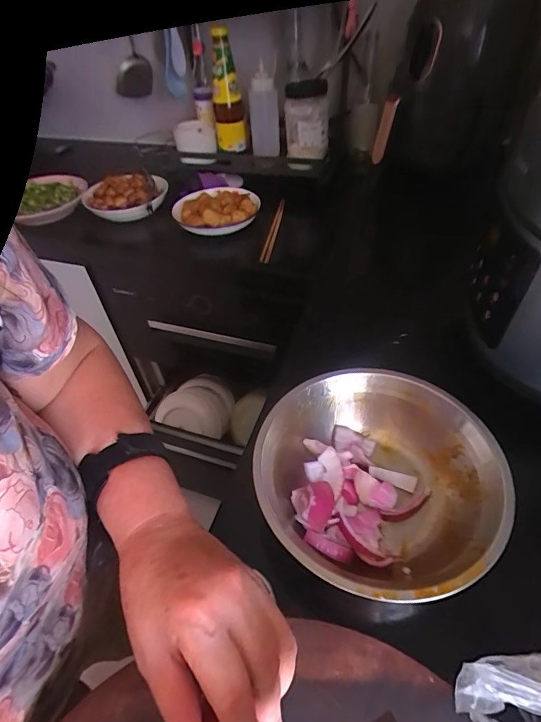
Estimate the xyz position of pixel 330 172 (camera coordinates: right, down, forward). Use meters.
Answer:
(0.147, -0.460, 0.961)

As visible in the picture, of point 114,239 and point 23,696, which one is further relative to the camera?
point 114,239

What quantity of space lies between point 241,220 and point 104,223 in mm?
368

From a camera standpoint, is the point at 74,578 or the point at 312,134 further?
the point at 312,134

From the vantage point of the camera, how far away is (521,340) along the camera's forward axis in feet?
1.446

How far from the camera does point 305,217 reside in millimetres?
1027

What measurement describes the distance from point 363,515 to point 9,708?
278 mm

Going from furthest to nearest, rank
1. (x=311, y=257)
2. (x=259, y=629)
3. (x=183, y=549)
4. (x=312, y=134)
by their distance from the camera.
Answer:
1. (x=311, y=257)
2. (x=312, y=134)
3. (x=183, y=549)
4. (x=259, y=629)

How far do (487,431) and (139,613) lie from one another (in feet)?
0.992

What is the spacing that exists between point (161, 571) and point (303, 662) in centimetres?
12.0

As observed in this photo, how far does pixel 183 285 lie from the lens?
0.956m

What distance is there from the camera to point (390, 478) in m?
0.383

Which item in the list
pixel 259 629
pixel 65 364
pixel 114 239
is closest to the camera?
pixel 259 629

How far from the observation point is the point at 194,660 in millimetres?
201

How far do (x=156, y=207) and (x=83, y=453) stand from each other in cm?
77.6

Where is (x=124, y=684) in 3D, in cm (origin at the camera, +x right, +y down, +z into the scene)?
(-9.6, 21.2, 25.9)

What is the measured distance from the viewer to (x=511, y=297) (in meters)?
0.378

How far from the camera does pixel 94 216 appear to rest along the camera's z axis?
0.957m

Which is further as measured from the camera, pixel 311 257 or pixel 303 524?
pixel 311 257

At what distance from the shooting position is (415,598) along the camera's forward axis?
0.263m

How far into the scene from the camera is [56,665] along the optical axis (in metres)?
0.283

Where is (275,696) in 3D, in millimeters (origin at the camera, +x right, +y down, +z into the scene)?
(3, 190, 223)

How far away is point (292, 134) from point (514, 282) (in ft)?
2.377
